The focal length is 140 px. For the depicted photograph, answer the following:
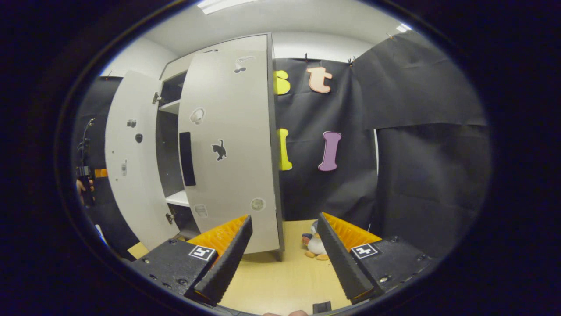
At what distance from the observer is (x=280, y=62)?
0.896 metres

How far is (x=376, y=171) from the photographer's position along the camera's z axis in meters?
0.898

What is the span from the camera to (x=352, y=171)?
0.949m

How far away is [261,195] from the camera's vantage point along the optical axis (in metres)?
0.390

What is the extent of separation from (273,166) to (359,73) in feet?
3.621

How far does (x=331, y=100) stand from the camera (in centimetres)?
91.2

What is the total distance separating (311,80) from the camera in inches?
35.25

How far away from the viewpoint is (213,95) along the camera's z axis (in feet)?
1.122

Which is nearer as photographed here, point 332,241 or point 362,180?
point 332,241

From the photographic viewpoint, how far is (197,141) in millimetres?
352

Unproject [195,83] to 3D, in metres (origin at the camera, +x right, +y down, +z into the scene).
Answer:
(-0.282, -0.292, 0.329)

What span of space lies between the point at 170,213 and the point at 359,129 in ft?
4.329

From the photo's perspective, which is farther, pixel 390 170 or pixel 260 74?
pixel 390 170

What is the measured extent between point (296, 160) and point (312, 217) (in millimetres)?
533

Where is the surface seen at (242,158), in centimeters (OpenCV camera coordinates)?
(-10.5, -0.9, 37.2)

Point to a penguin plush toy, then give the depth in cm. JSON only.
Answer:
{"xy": [313, 245], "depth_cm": 54.5}

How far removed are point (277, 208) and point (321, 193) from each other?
0.667m

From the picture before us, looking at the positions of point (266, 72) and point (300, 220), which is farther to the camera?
point (300, 220)
